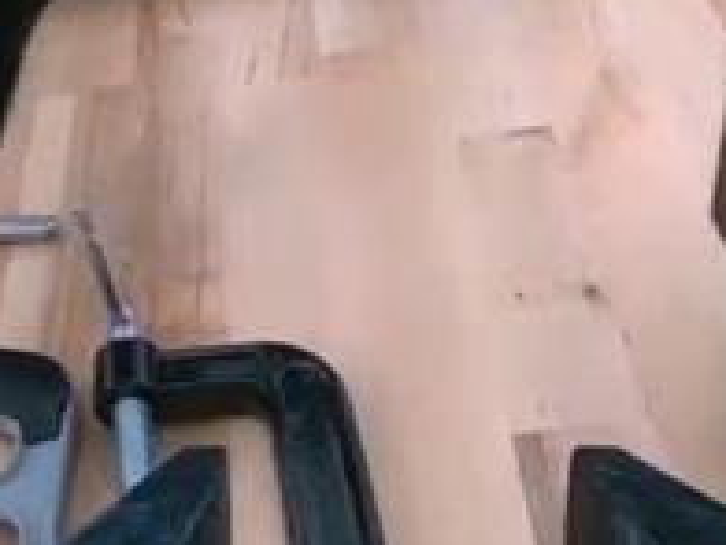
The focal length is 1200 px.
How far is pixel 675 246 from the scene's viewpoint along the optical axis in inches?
17.24

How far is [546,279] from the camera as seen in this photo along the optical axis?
16.99 inches

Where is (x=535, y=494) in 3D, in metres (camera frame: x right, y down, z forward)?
(0.051, 0.067, 0.365)

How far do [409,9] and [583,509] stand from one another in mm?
492

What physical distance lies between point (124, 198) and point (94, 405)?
0.378 feet

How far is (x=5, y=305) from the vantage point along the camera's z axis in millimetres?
448

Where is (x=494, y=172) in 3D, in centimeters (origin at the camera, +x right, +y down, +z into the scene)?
(5.1, -3.9, 47.9)

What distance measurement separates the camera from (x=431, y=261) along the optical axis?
445 millimetres

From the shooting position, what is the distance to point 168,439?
0.392m

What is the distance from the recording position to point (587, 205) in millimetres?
459

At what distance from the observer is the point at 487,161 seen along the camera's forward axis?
48.4cm

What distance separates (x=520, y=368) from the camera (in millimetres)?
403

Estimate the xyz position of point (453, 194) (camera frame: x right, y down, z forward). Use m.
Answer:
(0.034, -0.030, 0.471)

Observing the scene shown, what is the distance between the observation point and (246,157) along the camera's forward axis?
1.645 ft

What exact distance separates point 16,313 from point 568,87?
24.7 cm

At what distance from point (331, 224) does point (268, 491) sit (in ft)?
0.415
